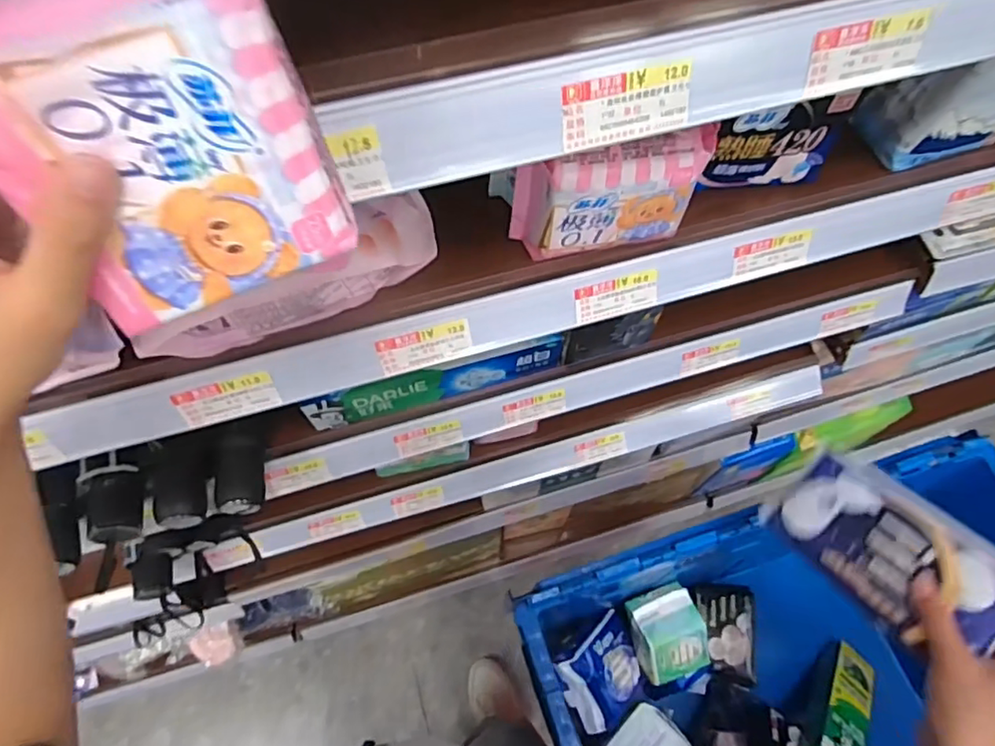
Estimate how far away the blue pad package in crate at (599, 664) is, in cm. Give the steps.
Edge pixels: (612, 608), (592, 736)
True span ≈ 16.8 cm
Span in pixels = √((612 - 592)² + (736 - 608)²) = 130 px
Focal length ≈ 610 px
Depth = focal length · true span / span in pixels = 610 · 16.8 / 130 = 78.8 cm
